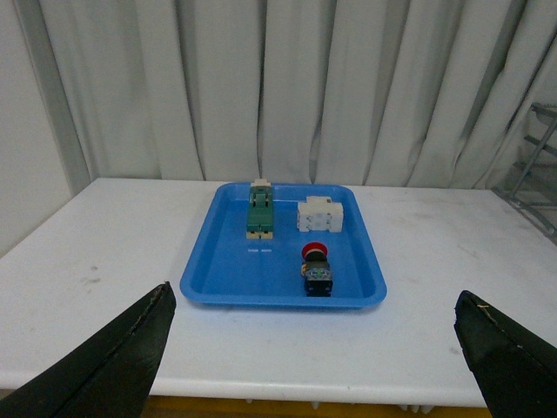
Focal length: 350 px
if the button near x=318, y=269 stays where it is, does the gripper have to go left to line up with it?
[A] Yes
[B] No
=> B
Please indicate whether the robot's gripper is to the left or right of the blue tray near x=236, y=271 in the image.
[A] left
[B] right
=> B
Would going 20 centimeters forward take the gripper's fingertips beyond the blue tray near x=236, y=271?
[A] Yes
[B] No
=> B
